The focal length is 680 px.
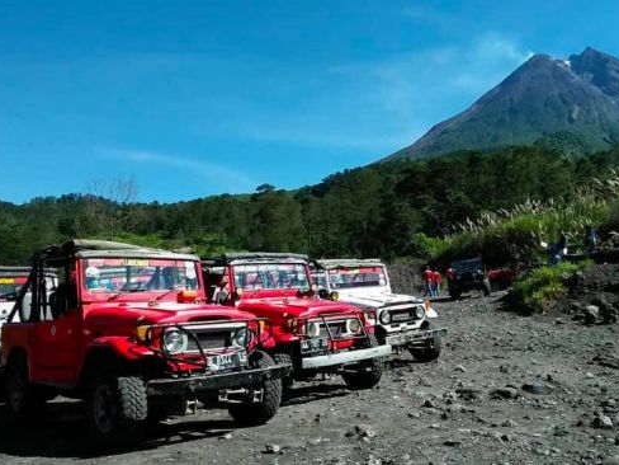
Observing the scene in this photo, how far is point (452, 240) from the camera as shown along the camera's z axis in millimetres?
34735

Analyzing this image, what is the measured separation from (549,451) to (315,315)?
379 cm

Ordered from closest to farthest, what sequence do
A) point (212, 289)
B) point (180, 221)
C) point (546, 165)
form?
point (212, 289) → point (546, 165) → point (180, 221)

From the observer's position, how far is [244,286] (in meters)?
10.5

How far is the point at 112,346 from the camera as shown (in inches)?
269

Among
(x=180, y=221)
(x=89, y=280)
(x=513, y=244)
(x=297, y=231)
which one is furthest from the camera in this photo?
(x=180, y=221)

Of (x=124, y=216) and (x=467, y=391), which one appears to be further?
(x=124, y=216)

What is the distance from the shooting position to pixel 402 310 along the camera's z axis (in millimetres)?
11189

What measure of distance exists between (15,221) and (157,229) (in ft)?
49.7

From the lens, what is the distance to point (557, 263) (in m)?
21.0

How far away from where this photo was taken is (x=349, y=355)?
8774mm

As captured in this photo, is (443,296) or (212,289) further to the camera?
(443,296)

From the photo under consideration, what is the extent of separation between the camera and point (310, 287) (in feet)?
36.1

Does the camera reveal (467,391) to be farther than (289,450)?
Yes

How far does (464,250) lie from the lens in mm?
32505

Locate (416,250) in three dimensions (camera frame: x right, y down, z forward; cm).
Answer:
(661, 114, 4191)

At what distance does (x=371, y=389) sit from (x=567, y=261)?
1338 cm

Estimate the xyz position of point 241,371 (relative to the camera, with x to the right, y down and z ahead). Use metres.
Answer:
(-0.69, 1.42, 7.03)

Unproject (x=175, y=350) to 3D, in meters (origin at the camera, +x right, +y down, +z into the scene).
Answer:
(-1.33, 1.17, 6.90)

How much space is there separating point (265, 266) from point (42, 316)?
3412 mm

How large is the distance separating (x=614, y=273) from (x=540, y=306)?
2.15 m

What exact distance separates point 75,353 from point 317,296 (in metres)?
4.33

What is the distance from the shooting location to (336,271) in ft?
42.8
